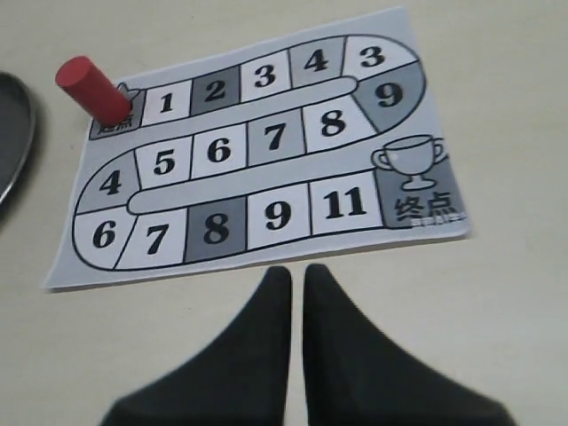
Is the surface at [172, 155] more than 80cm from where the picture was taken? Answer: no
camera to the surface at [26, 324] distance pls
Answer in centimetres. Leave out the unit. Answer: 31.9
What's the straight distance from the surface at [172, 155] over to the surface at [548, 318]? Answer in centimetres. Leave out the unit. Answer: 27.8
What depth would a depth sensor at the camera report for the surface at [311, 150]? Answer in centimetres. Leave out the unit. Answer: 31.9
